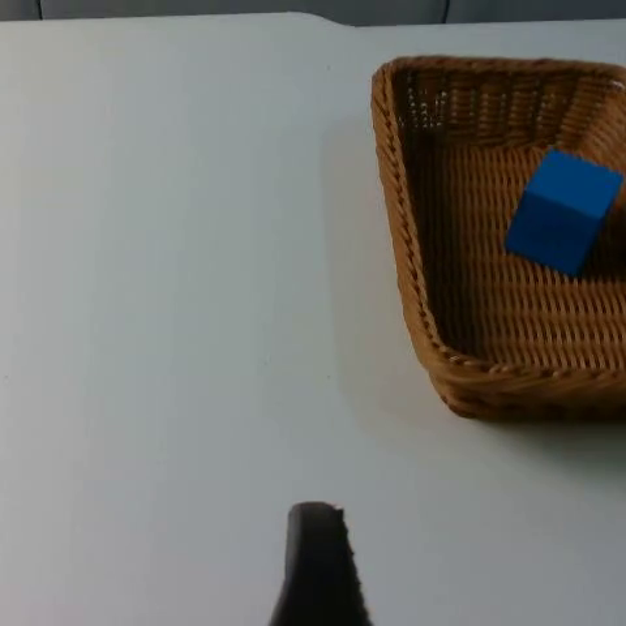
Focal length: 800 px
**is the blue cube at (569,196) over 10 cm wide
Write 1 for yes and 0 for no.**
0

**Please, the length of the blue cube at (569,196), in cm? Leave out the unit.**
7.0

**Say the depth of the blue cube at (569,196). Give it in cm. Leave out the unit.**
50.8

